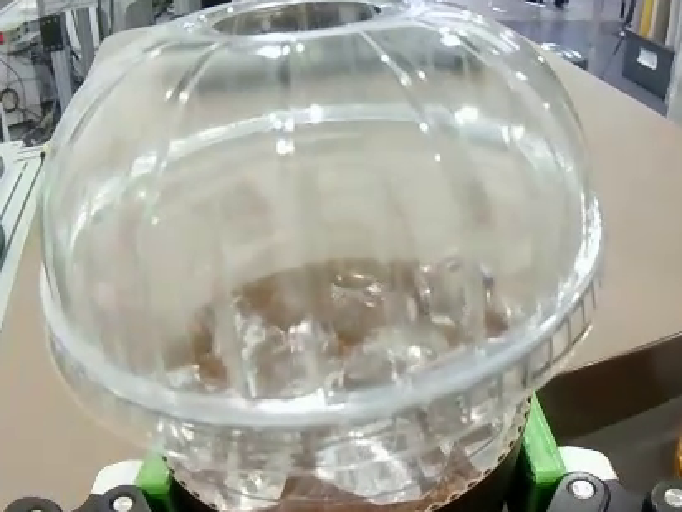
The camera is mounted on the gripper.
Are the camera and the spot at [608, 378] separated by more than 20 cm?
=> yes
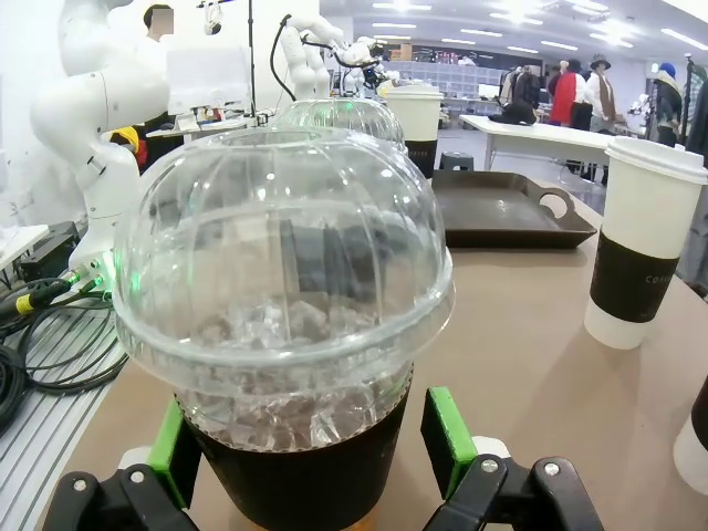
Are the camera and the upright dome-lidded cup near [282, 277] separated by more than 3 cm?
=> yes
